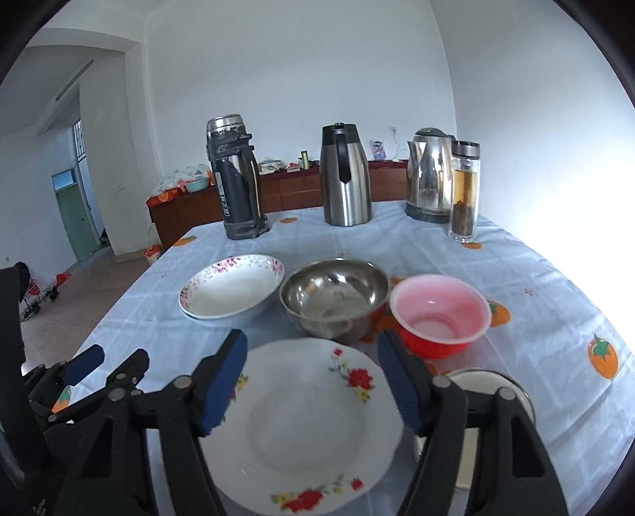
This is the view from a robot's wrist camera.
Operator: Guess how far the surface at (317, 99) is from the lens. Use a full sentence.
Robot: The camera depth at the surface at (317, 99) is 2.06 m.
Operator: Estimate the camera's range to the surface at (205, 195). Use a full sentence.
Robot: In this image, the depth of the surface at (205, 195) is roughly 2.23 m.
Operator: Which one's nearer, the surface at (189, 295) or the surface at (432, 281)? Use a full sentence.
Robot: Of the surface at (189, 295) and the surface at (432, 281), the shallower in depth is the surface at (432, 281).
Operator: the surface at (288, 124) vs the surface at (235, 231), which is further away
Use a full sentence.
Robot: Between the surface at (288, 124) and the surface at (235, 231), the greater distance from the camera belongs to the surface at (288, 124).
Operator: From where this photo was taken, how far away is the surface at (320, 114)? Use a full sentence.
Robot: The surface at (320, 114) sits 2.14 m from the camera.
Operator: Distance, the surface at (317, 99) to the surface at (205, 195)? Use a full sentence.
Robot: As the crow flies, the surface at (317, 99) to the surface at (205, 195) is 1.53 m.
